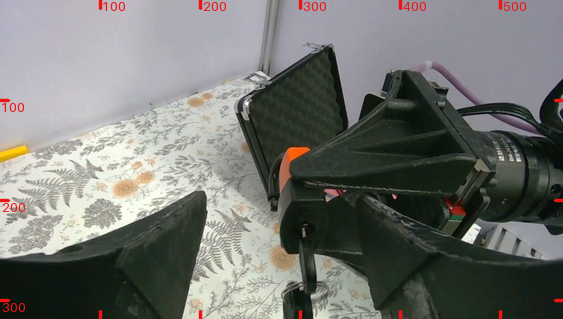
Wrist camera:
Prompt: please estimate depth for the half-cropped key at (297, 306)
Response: 12.5 centimetres

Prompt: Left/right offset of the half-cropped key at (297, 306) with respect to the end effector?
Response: right: 0.9 centimetres

